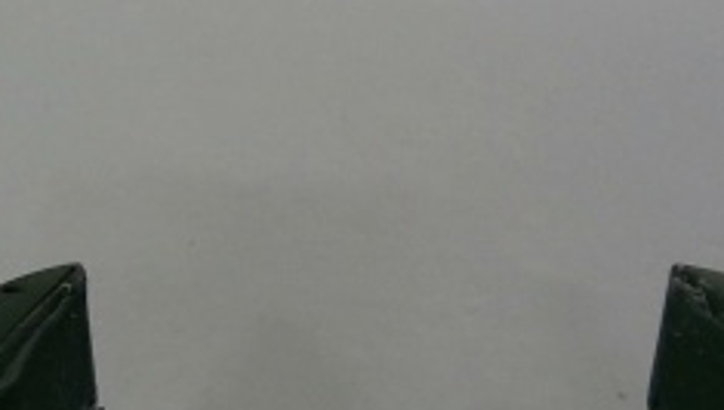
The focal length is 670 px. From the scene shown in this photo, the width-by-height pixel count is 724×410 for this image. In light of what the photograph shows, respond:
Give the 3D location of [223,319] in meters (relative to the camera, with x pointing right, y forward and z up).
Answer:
(-0.029, 0.135, -0.023)

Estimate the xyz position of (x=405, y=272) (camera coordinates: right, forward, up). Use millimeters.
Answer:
(9, 144, -15)

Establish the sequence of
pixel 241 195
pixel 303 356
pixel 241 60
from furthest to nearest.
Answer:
pixel 241 60
pixel 241 195
pixel 303 356

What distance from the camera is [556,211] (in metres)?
0.156

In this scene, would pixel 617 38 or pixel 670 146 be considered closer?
pixel 670 146

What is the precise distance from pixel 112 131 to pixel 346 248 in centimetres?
7.2

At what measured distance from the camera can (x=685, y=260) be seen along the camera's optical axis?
0.485ft

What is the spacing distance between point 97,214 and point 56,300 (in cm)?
7.9

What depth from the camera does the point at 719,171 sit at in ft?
0.544

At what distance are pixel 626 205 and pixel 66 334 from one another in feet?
0.412

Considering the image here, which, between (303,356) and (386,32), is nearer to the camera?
(303,356)

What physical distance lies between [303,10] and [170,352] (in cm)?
12.0

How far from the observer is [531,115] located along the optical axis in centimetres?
17.7

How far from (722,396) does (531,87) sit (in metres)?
0.117

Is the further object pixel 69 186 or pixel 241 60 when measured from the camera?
pixel 241 60

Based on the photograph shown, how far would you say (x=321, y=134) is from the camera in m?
0.171

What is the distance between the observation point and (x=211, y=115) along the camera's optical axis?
17.5 centimetres

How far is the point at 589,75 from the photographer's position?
0.189 m

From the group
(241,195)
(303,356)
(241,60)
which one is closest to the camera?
(303,356)

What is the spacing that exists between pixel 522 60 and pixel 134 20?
0.115 metres

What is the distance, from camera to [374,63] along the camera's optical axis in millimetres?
191

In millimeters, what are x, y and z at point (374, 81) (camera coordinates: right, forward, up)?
(3, 186, 33)

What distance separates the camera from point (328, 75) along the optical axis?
18.7 cm
